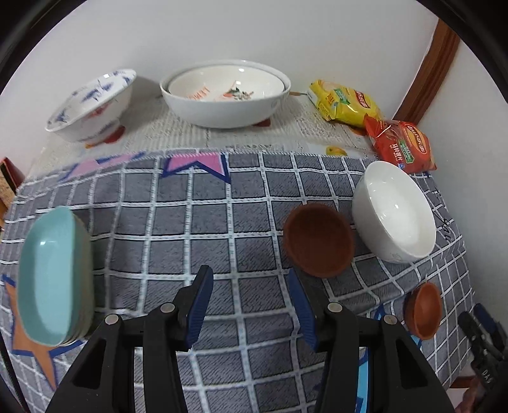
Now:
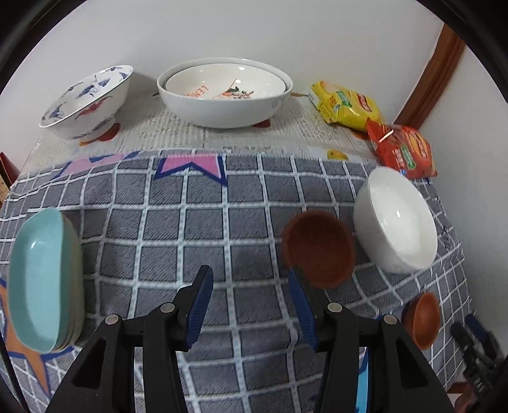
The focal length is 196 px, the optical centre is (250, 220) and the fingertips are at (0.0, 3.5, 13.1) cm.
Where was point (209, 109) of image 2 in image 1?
[210, 111]
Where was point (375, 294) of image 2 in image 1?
[376, 284]
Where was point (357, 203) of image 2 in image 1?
[355, 196]
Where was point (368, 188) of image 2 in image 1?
[365, 182]
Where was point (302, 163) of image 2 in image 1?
[302, 159]
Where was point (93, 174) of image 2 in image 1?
[101, 175]
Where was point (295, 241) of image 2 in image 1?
[296, 234]
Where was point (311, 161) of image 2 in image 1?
[311, 157]
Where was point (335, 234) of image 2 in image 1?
[334, 227]
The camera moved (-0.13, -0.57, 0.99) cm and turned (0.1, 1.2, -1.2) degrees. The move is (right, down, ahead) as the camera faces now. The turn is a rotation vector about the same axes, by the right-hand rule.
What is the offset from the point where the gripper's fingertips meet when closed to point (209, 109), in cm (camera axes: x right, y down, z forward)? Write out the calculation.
In image 1: (210, 111)
Lens distortion: too large to triangulate
Estimated depth ≈ 18.9 cm
Right of the camera ≈ -4.7 cm
Down from the camera ≈ -12.4 cm
Offset = (right, down, depth) − fingertips = (-4.7, -12.4, 18.9) − (0.0, 3.5, 13.1) = (-4.7, -15.9, 5.8) cm
If I closed now, would that point be between the fingertips? no
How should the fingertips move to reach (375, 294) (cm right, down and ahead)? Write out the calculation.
In image 1: (376, 284)
Lens distortion: too large to triangulate
Estimated depth ≈ 16.3 cm
Right of the camera ≈ 13.0 cm
Down from the camera ≈ 7.6 cm
Offset = (right, down, depth) − fingertips = (13.0, 7.6, 16.3) − (0.0, 3.5, 13.1) = (13.0, 4.1, 3.2) cm
If I closed now, would that point be between the fingertips? no
